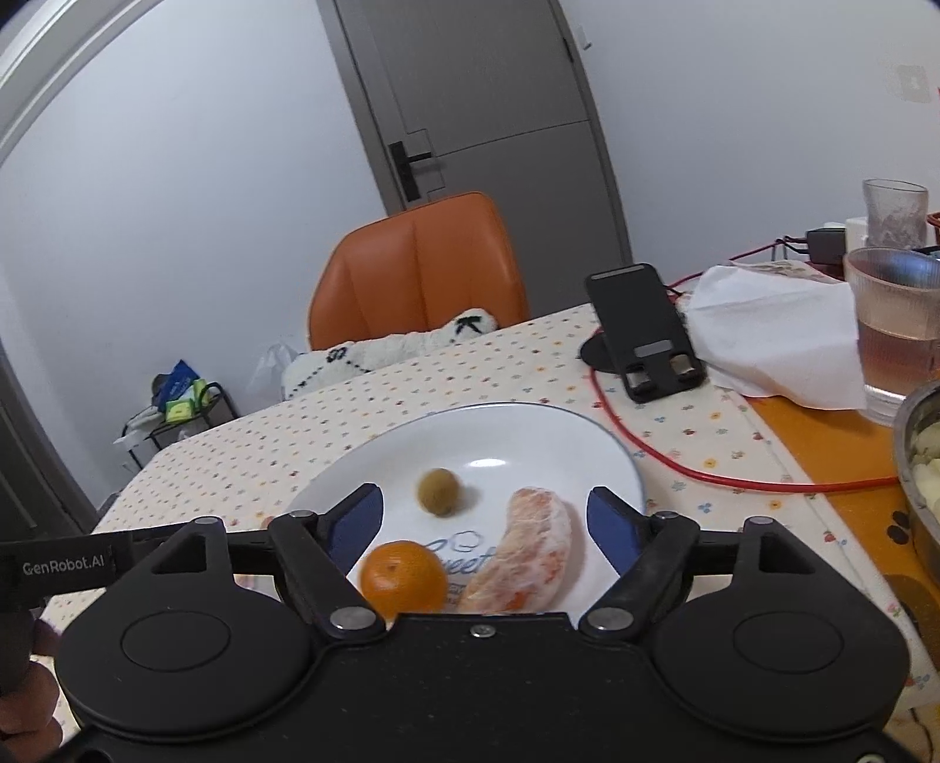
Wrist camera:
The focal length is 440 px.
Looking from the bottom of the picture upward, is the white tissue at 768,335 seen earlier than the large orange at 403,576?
no
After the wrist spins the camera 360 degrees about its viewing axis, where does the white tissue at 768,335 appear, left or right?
right
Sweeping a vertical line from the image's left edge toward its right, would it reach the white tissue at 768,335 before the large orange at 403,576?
no
